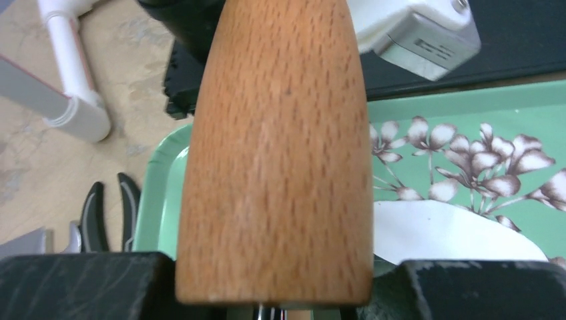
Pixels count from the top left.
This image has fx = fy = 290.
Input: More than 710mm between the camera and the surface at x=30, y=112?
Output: no
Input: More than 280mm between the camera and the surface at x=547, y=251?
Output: no
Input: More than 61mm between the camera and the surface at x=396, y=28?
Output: yes
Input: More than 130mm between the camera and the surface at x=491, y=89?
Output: yes
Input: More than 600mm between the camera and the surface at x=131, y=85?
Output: no
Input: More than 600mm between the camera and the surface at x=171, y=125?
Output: no
